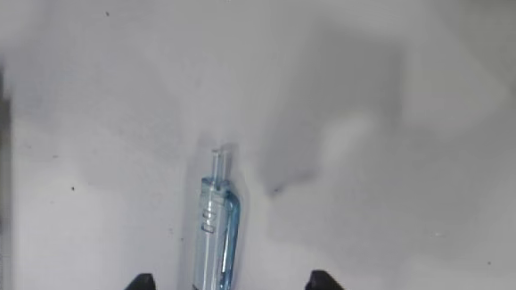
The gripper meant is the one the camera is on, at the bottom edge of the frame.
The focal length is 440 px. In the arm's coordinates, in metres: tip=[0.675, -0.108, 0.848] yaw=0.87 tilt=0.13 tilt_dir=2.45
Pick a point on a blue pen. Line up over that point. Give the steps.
Blue pen: pixel (219, 205)
Where the gripper would land: (226, 227)
Offset right in the image ~ -0.003 m
Offset up in the image ~ 0.008 m
Image right, in the arm's axes = (cos(yaw), sin(yaw)) = (cos(0.87), sin(0.87)) = (0.645, 0.764)
Image up, in the arm's axes = (-sin(yaw), cos(yaw)) = (-0.764, 0.645)
Move = offset right * image right + offset up * image up = -0.003 * (0.645, 0.764) + 0.008 * (-0.764, 0.645) = (-0.008, 0.003) m
Target = tip + move = (0.675, -0.108) + (-0.008, 0.003) = (0.667, -0.105) m
Distance to move = sqrt((-0.008)**2 + 0.003**2) = 0.009 m
Lined up before the move (within 0.02 m)? 0.009 < 0.02, so yes
